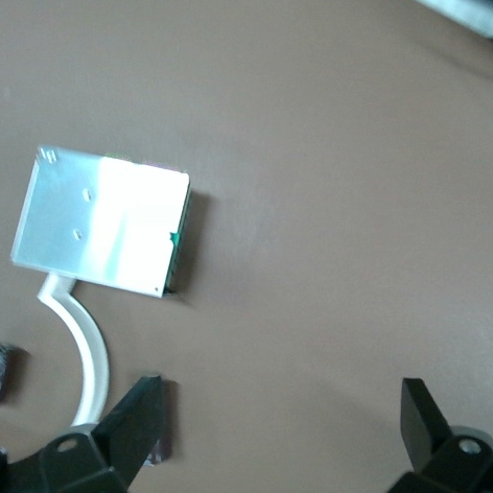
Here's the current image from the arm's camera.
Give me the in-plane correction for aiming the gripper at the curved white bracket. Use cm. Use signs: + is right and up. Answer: (-20, 1)
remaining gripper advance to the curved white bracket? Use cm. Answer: 18
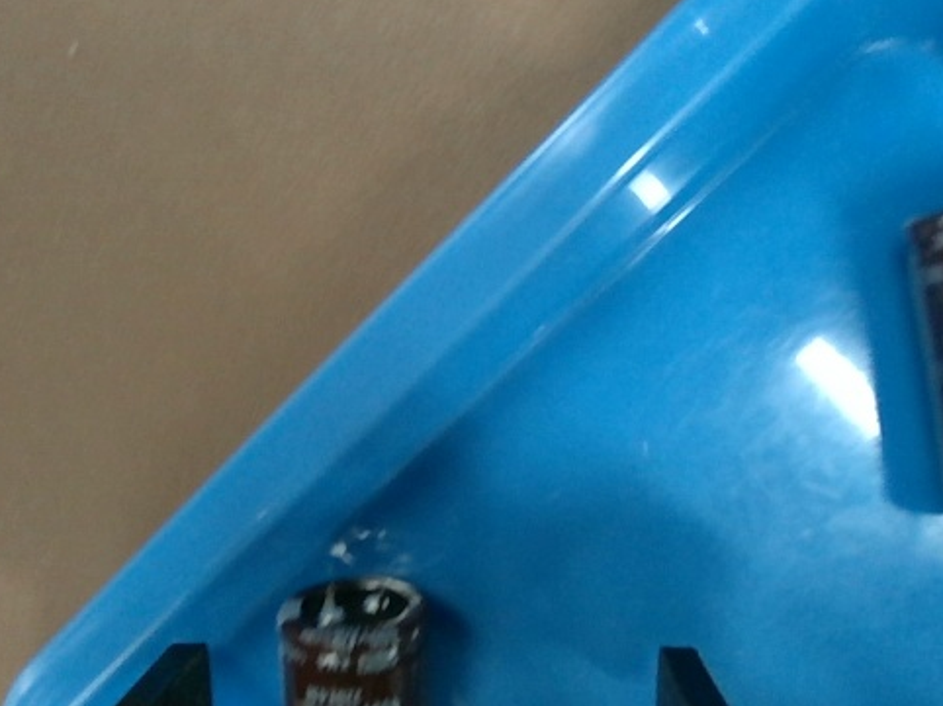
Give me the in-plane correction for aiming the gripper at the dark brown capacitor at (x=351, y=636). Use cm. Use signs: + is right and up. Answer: (-1, 2)
